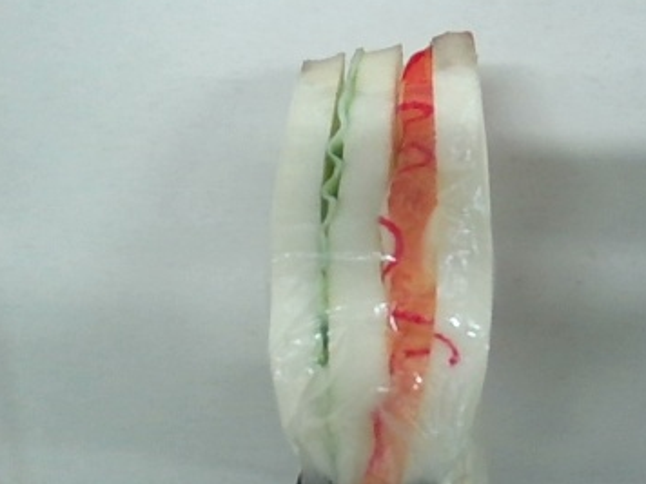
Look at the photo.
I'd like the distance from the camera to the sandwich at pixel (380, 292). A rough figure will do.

14 cm

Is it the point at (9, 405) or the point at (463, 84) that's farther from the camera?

The point at (9, 405)

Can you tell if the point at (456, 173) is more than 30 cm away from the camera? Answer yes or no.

No

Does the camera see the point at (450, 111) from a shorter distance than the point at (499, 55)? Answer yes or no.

Yes

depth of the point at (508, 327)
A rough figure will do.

25 cm

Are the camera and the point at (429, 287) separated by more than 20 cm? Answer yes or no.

No

